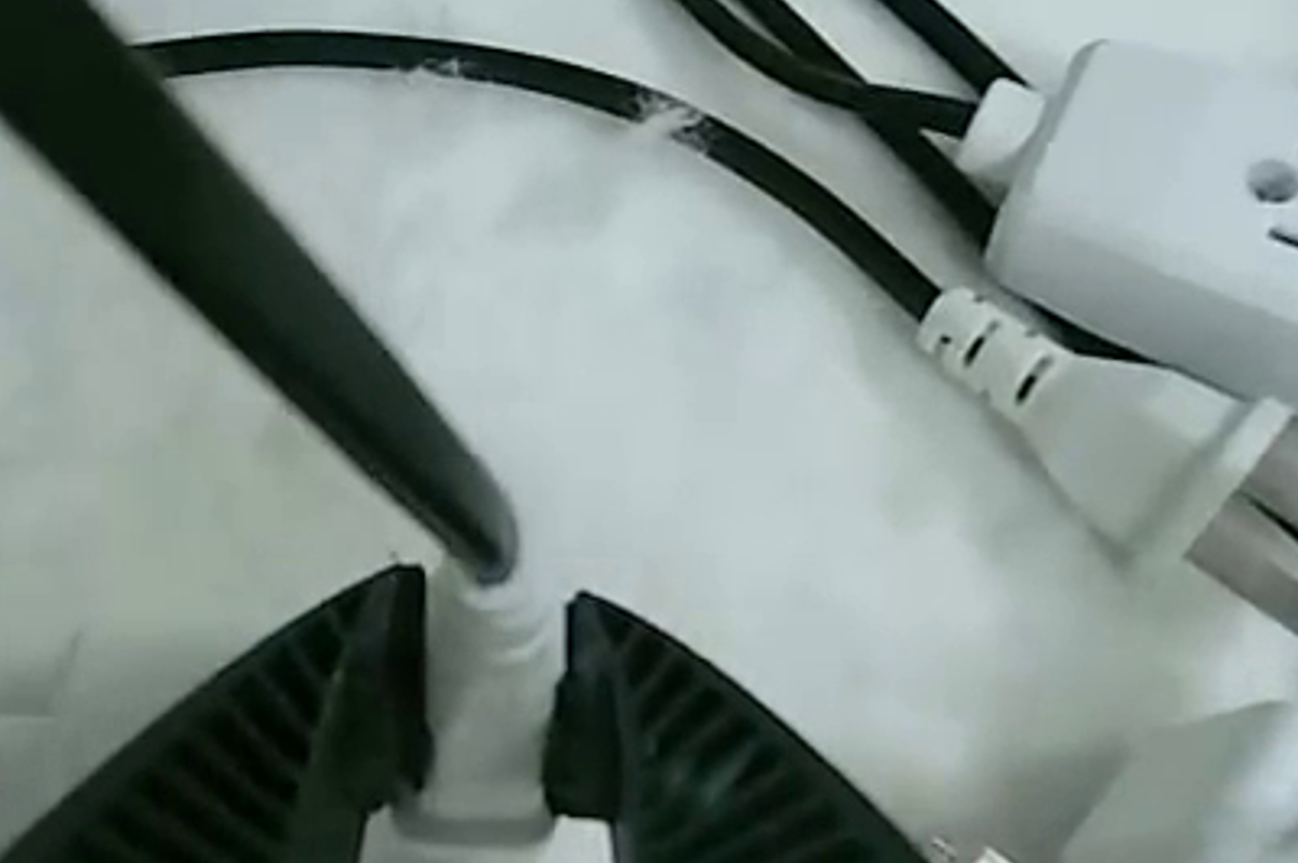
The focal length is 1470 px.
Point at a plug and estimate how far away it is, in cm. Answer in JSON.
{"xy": [1289, 244], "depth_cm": 15.8}
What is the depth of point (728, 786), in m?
0.106
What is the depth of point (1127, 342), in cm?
17.0
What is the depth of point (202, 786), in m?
0.104
